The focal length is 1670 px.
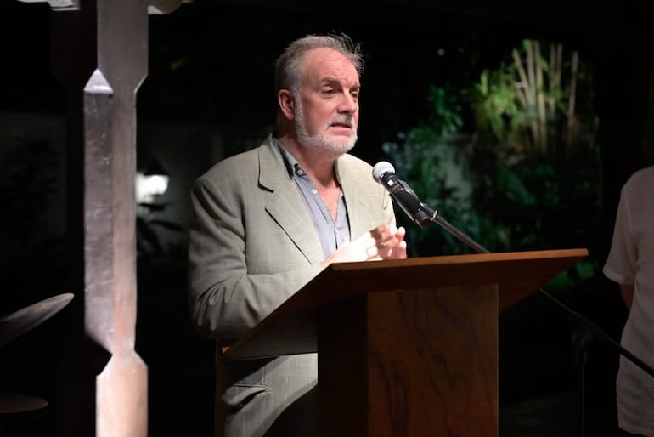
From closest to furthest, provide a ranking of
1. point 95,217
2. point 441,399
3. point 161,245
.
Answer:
point 441,399 < point 95,217 < point 161,245

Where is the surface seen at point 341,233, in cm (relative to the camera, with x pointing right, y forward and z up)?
(4, 469, -4)

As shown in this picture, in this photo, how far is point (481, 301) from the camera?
11.3 feet

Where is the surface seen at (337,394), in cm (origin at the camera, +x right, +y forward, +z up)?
(2, 344, -36)

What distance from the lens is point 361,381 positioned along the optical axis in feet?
10.7

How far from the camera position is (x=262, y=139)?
15.7m

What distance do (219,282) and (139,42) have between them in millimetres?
3273

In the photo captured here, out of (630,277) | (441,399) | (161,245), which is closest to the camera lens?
(441,399)

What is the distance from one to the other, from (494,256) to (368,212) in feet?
5.58

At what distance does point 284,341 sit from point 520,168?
1349cm

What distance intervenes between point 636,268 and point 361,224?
81 centimetres

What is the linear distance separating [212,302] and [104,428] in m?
3.13

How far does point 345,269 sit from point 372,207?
80.8 inches

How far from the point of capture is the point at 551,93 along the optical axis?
1742 centimetres

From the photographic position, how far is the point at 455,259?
10.1 feet

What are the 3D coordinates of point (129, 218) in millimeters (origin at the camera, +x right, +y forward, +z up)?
(-860, 7288, 2)

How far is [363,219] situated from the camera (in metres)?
4.78

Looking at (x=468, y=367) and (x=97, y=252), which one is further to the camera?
(x=97, y=252)

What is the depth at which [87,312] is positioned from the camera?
7.17 meters

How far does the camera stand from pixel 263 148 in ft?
15.5

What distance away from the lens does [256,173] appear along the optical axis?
14.9 ft

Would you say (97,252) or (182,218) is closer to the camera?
(97,252)

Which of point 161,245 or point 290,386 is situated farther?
point 161,245
